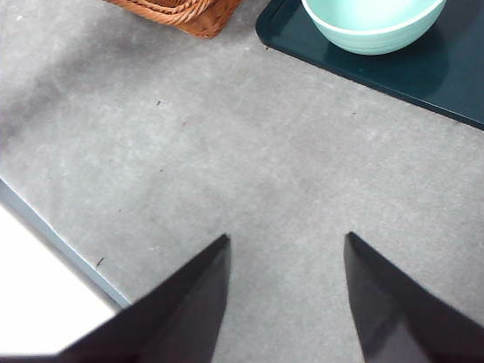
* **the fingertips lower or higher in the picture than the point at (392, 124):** Lower.
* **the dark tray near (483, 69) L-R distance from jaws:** Right 156 millimeters.
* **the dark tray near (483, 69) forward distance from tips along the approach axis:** 214 millimeters.
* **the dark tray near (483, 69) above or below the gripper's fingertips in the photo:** Above.
